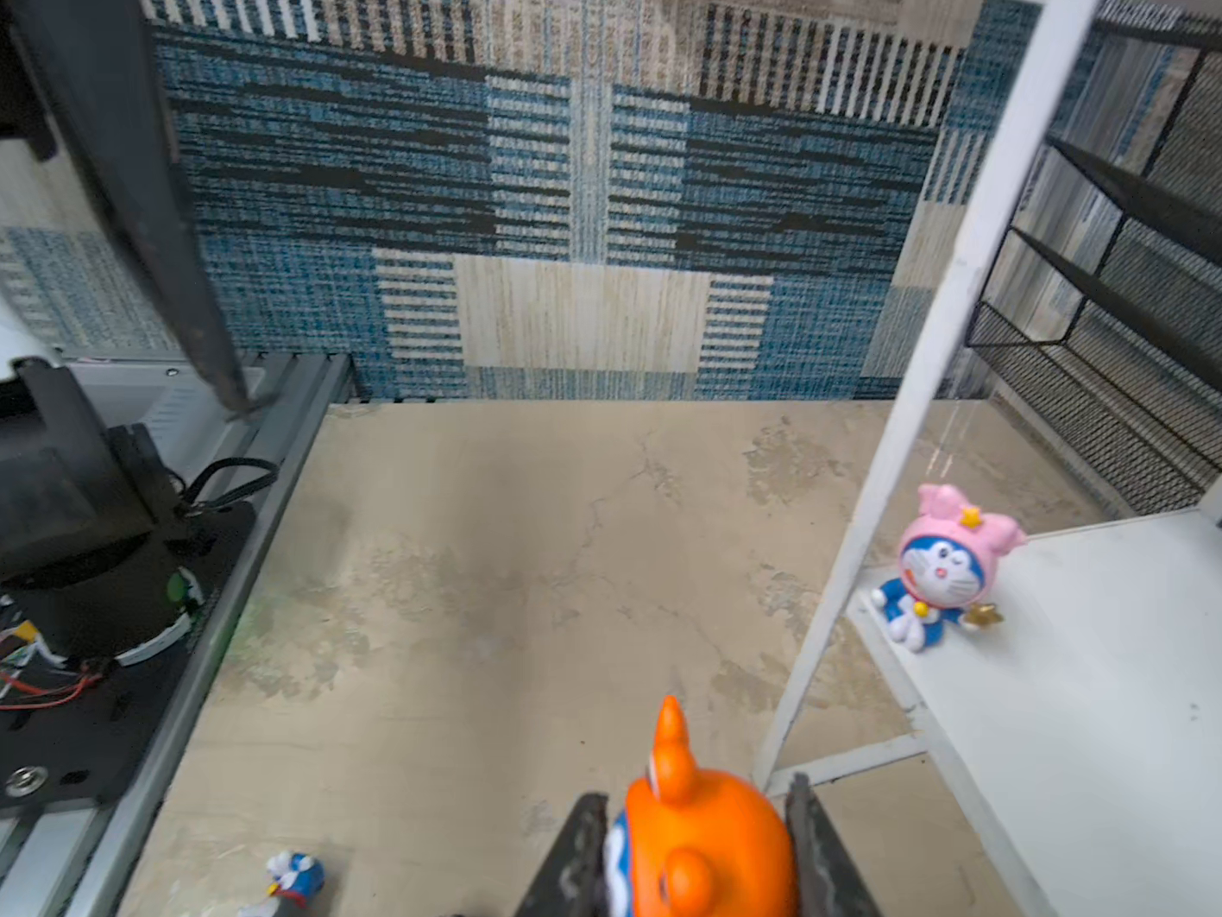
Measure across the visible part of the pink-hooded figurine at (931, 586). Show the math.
True span ~ 5.0 cm
Edge pixels: (901, 641), (977, 506)
Span in pixels = sqrt((977 - 901)**2 + (641 - 506)**2) = 155 px
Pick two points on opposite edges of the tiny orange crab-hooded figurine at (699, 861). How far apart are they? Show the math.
True span ~ 2.5 cm
Edge pixels: (604, 861), (794, 861)
Span in pixels = 794 - 604 = 190 px
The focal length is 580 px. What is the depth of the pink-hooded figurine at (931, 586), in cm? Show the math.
Depth = focal length * true span / span in pixels = 580 * 5.0 / 155 = 18.7 cm
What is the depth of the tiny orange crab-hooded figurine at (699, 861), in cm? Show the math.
Depth = focal length * true span / span in pixels = 580 * 2.5 / 190 = 7.6 cm
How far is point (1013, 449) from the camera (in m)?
0.631
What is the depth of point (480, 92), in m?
0.483
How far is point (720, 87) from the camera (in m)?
0.513
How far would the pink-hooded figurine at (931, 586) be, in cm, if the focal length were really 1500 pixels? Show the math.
Depth = focal length * true span / span in pixels = 1500 * 5.0 / 155 = 48.4 cm
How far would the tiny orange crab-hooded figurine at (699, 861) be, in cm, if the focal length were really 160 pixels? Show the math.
Depth = focal length * true span / span in pixels = 160 * 2.5 / 190 = 2.1 cm
